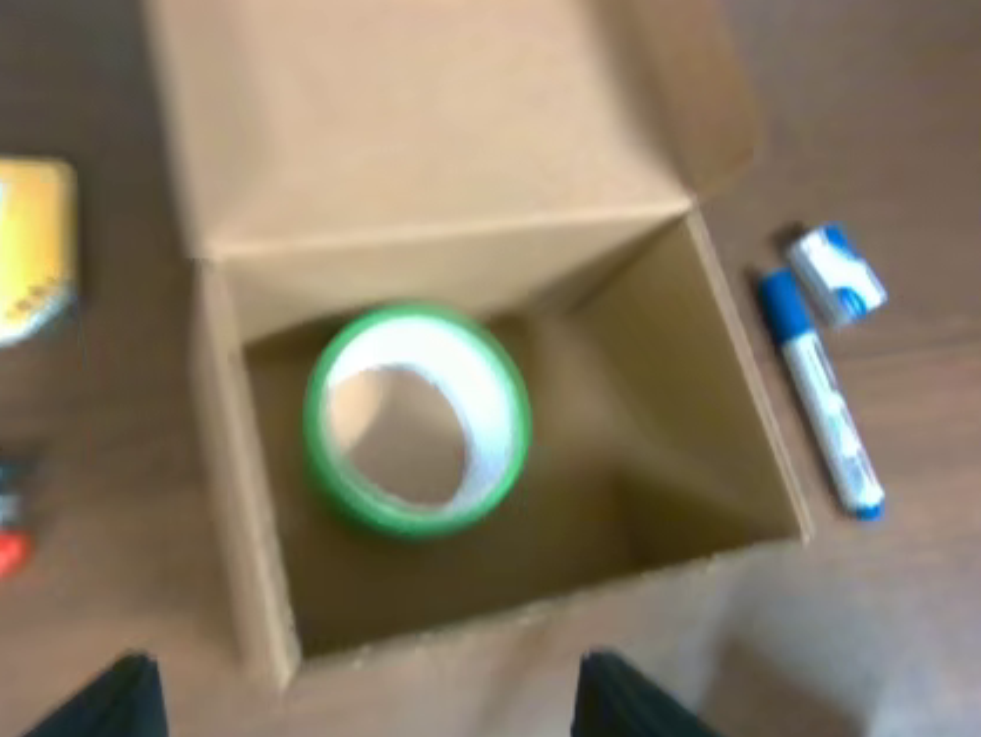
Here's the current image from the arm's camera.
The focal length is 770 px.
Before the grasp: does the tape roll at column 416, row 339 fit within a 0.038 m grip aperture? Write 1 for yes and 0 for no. 0
